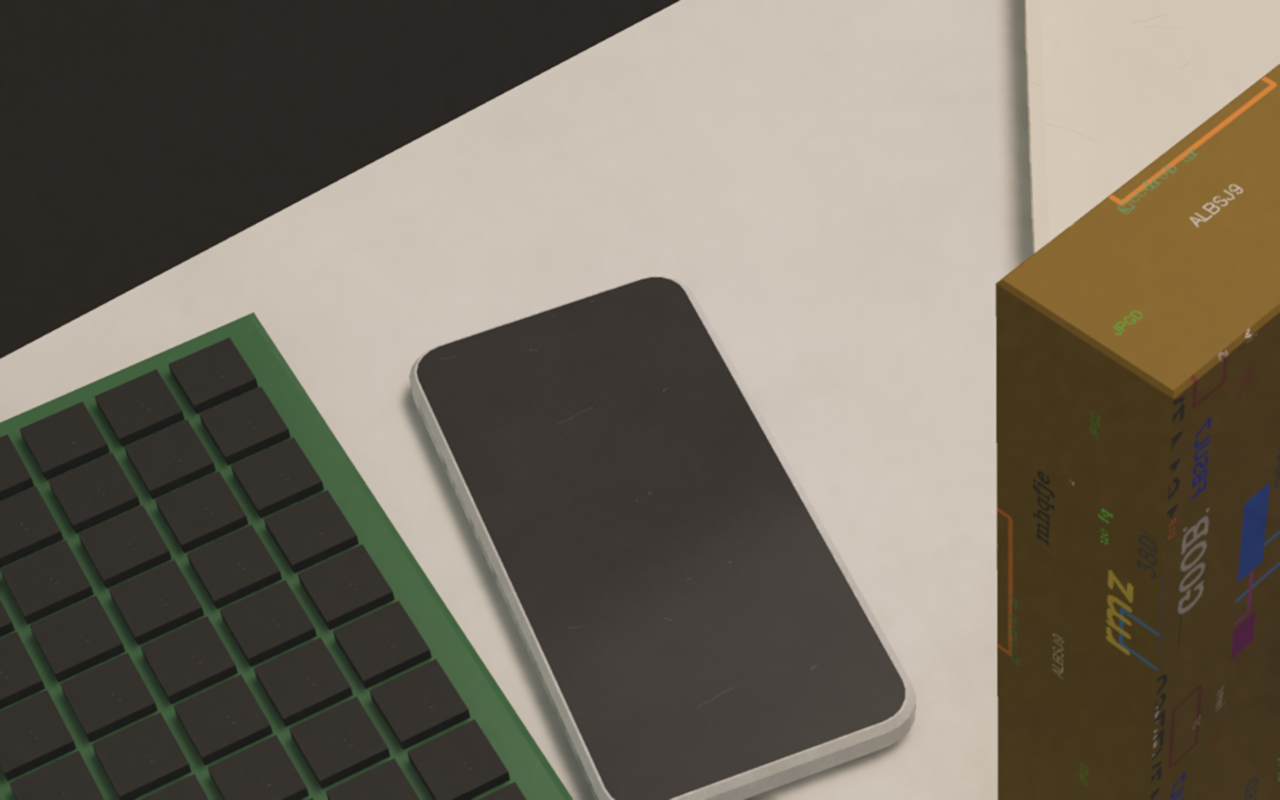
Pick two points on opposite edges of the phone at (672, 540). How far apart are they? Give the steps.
Actual size ≈ 7.3 cm
Edge pixels: (511, 614), (799, 483)
Size in pixels = sqrt((799 - 511)^2 + (614 - 483)^2) = 316 px
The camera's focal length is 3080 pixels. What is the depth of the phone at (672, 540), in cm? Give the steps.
Depth = focal length * actual size / size in pixels = 3080 * 7.3 / 316 = 71.2 cm
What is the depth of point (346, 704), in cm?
65.8
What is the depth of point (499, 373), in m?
0.732
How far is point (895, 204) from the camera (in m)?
0.770
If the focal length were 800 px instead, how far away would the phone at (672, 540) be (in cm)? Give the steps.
Depth = focal length * actual size / size in pixels = 800 * 7.3 / 316 = 18.5 cm
